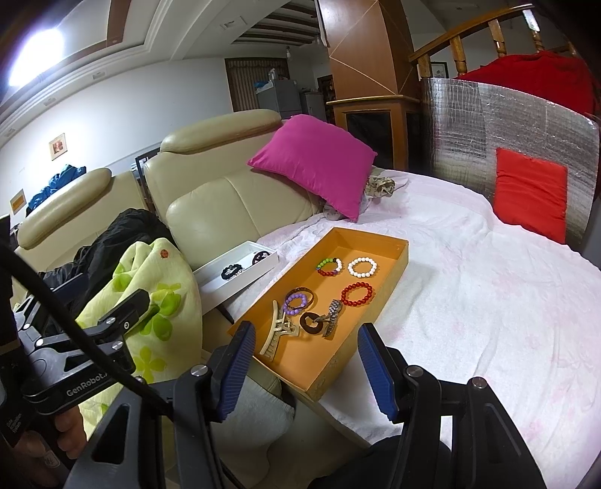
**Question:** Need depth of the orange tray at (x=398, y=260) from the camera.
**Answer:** 42.3 centimeters

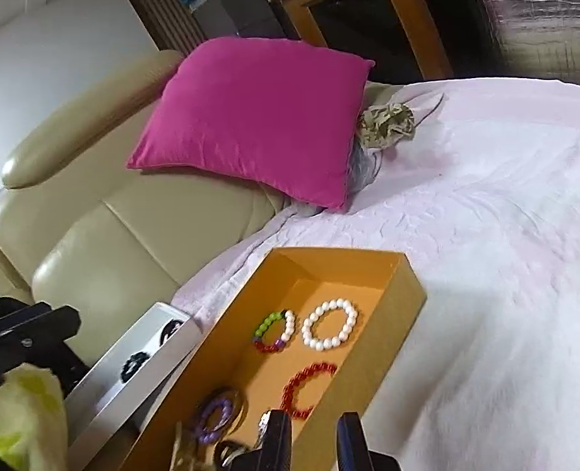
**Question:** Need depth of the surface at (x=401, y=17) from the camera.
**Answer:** 84.2 centimeters

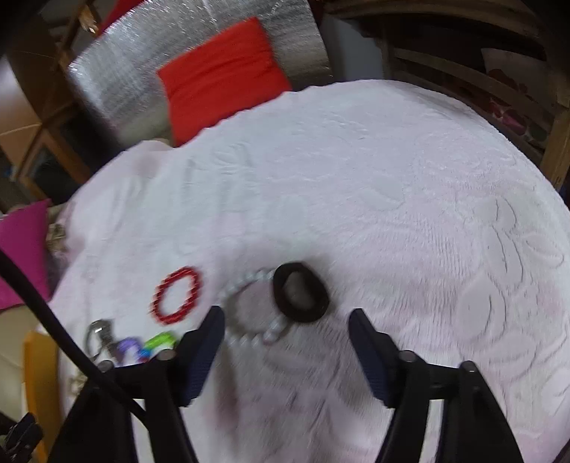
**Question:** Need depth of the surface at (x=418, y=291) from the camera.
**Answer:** 14.0 centimeters

